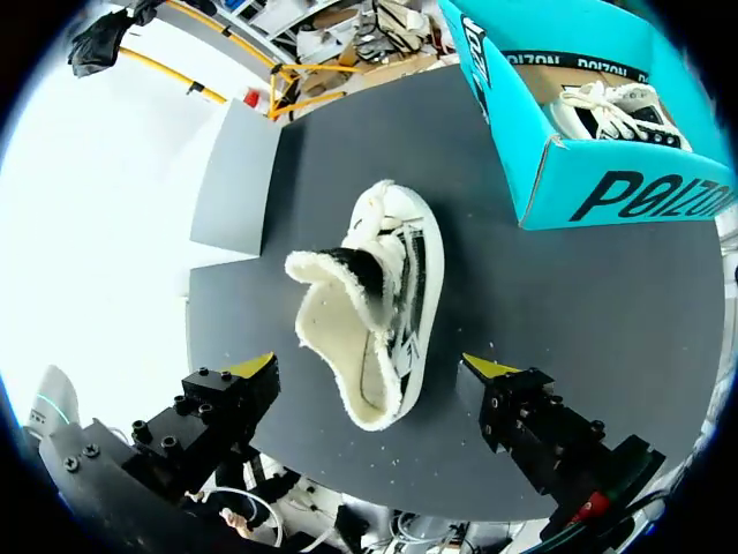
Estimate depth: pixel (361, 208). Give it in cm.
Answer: 21.9 centimeters or so.
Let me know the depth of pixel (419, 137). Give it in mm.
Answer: Depth: 284 millimeters.
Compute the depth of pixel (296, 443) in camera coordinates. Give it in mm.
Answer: Somewhere near 322 millimeters.
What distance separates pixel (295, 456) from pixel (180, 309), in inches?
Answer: approx 41.2 inches
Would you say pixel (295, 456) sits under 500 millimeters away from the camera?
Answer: yep
